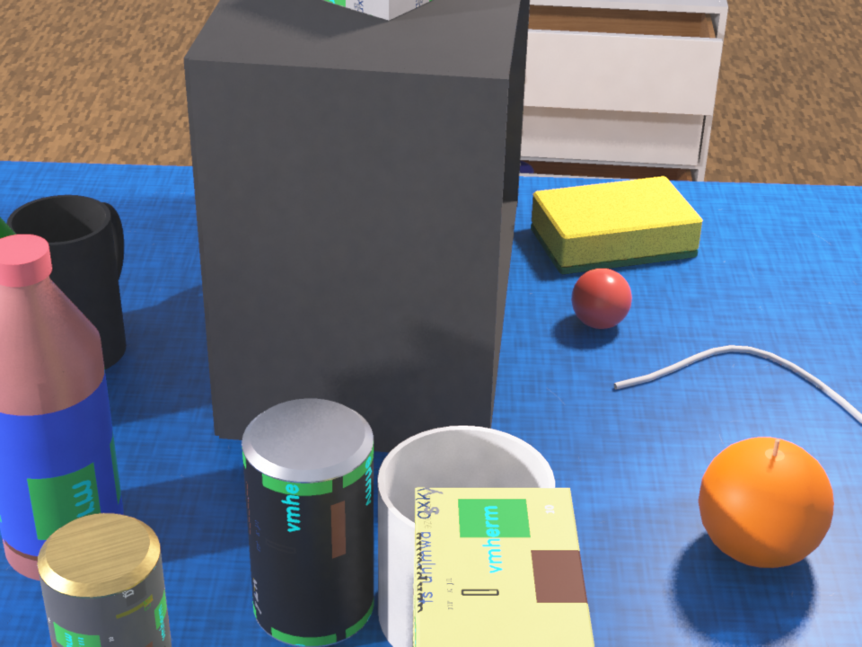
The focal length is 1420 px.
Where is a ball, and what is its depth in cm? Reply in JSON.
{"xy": [602, 298], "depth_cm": 99.1}
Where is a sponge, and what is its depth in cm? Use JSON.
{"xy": [615, 225], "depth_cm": 107.5}
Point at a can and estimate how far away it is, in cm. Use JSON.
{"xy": [310, 520], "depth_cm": 70.5}
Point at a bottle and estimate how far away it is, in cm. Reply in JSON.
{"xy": [48, 408], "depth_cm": 73.2}
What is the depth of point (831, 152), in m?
3.368
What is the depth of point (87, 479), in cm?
76.9
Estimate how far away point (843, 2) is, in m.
4.183
